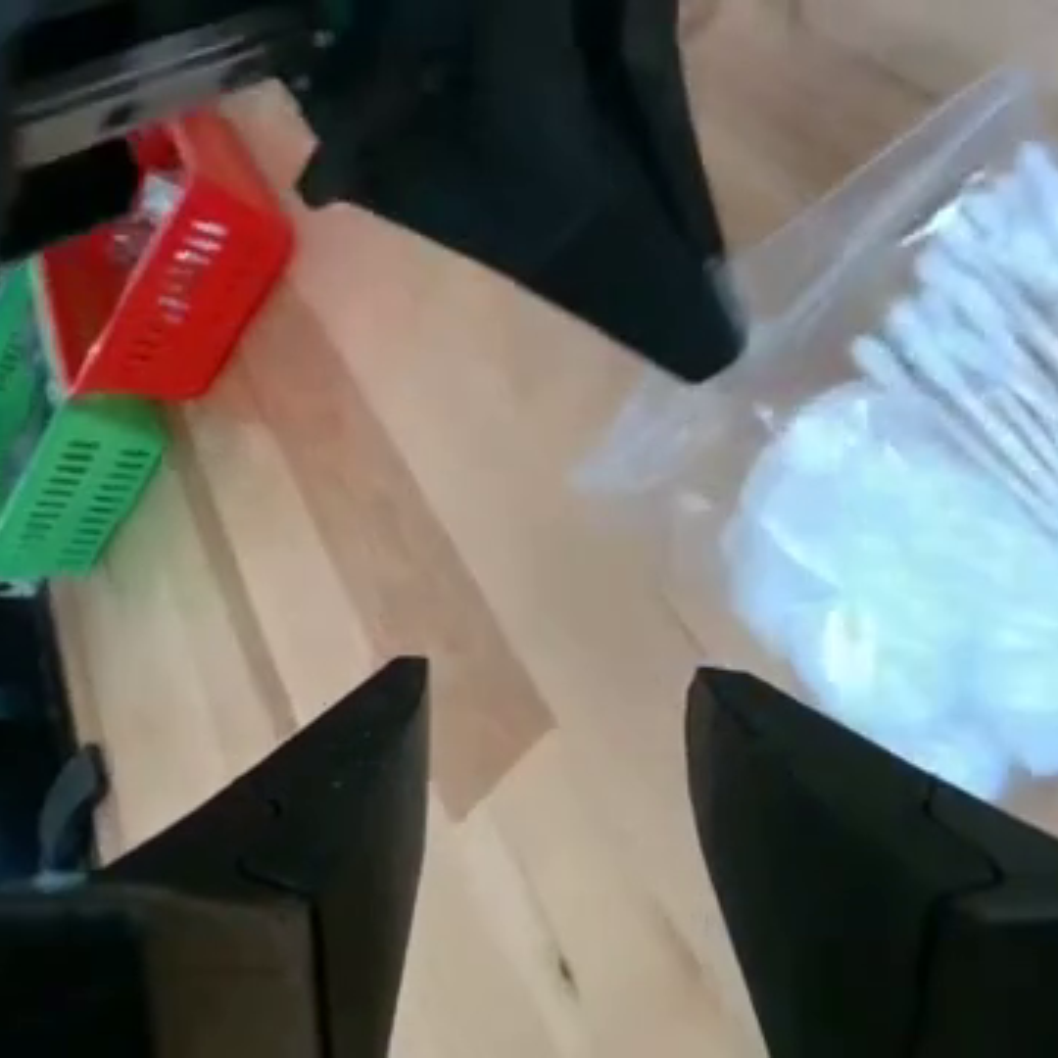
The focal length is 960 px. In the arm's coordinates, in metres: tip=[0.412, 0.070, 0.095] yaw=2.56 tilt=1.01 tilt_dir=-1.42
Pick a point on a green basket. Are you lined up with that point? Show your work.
Green basket: at (51, 456)
Spot straight below the gripper: (930, 757)
Error right in the image ≈ -0.323 m
Error up in the image ≈ 0.142 m
Image right, in the arm's axes = (cos(yaw), sin(yaw)) = (cos(2.56), sin(2.56)) = (-0.836, 0.549)
Image up, in the arm's axes = (-sin(yaw), cos(yaw)) = (-0.549, -0.836)
Move = error right * image right + error up * image up = -0.323 * (-0.836, 0.549) + 0.142 * (-0.549, -0.836) = (0.192, -0.296) m
New position = tip + move = (0.412, 0.070) + (0.192, -0.296) = (0.604, -0.226) m
Distance to move = sqrt(0.192^2 + (-0.296)^2) = 0.353 m
Lined up (within 0.02 m)? 0.353 >= 0.02, so no
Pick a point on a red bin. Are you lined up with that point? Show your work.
Red bin: at (151, 312)
Spot straight below the gripper: (930, 757)
Error right in the image ≈ -0.255 m
Error up in the image ≈ 0.186 m
Image right, in the arm's axes = (cos(yaw), sin(yaw)) = (cos(2.56), sin(2.56)) = (-0.836, 0.549)
Image up, in the arm's axes = (-sin(yaw), cos(yaw)) = (-0.549, -0.836)
Move = error right * image right + error up * image up = -0.255 * (-0.836, 0.549) + 0.186 * (-0.549, -0.836) = (0.111, -0.295) m
New position = tip + move = (0.412, 0.070) + (0.111, -0.295) = (0.523, -0.225) m
Distance to move = sqrt(0.111^2 + (-0.295)^2) = 0.315 m
Lined up (within 0.02 m)? 0.315 >= 0.02, so no
